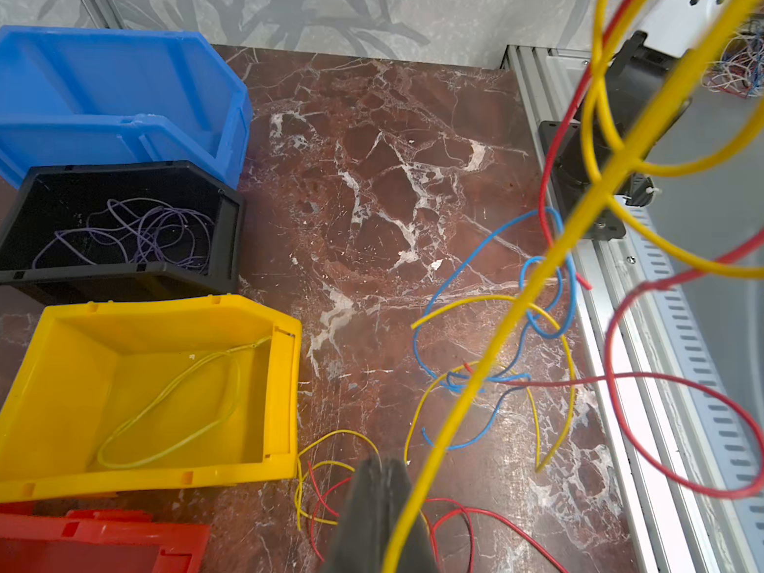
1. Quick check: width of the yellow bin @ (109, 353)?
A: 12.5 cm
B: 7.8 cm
A
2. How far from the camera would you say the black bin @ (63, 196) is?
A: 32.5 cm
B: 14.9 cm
A
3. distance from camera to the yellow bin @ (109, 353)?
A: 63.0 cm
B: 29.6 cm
B
